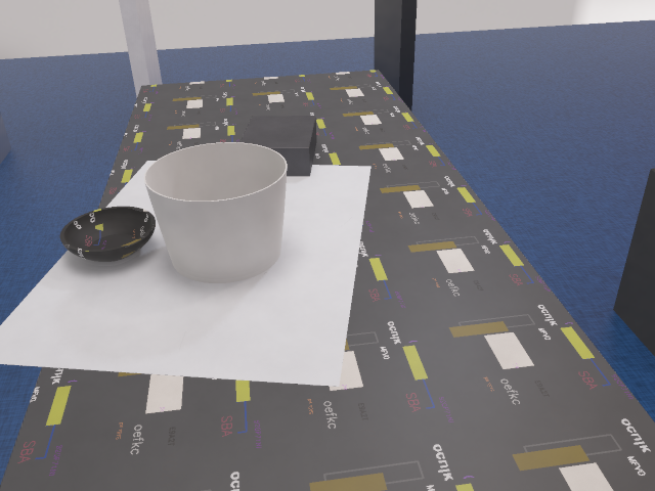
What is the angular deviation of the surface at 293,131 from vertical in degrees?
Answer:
90°
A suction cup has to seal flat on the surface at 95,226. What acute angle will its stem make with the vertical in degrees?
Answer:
48°
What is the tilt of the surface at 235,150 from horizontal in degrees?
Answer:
85°
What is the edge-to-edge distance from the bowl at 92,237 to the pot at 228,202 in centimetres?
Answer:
1.5 cm
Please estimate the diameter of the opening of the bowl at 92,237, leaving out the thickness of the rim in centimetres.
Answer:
10.0 cm
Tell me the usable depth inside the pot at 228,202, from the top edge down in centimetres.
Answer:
10.2 cm
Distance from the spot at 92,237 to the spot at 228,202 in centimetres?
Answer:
23.5 cm
